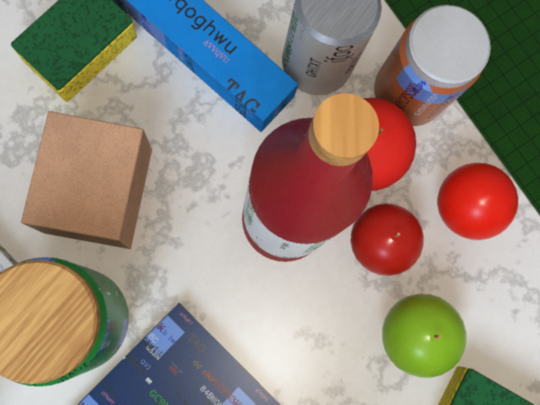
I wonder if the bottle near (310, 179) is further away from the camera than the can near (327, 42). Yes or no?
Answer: no
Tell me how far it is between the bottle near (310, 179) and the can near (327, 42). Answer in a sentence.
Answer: Between the bottle near (310, 179) and the can near (327, 42), the distance is 0.181 m.
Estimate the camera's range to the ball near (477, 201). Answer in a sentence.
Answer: Measured from the camera, the ball near (477, 201) is 0.548 m away.
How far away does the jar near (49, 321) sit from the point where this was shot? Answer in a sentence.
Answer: From the look of it, the jar near (49, 321) is 0.439 m from the camera.
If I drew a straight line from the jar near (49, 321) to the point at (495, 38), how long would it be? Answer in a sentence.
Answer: distance from the jar near (49, 321) to the point at (495, 38) is roughly 1.480 m
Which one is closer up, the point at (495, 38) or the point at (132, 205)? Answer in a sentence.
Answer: In this photo, of the point at (495, 38) and the point at (132, 205), the one closer to the camera is the point at (132, 205).
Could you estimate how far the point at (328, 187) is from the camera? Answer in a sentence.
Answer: The scene depth at the point at (328, 187) is 0.365 m.
